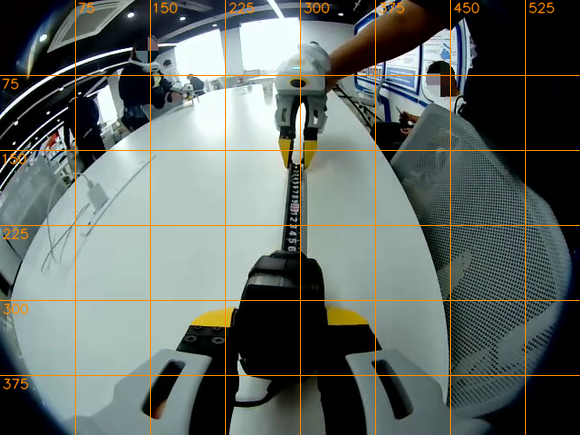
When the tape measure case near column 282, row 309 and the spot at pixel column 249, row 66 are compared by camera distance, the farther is the spot at pixel column 249, row 66.
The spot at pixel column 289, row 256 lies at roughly eleven centimetres from the camera.
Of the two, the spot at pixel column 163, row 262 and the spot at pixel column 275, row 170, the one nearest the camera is the spot at pixel column 163, row 262.
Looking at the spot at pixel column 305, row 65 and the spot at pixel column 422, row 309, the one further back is the spot at pixel column 305, row 65.
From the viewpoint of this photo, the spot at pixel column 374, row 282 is eighteen centimetres away.
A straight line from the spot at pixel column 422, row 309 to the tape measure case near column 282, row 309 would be seventeen centimetres long.
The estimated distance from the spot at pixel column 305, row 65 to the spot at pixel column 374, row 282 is twenty-nine centimetres.
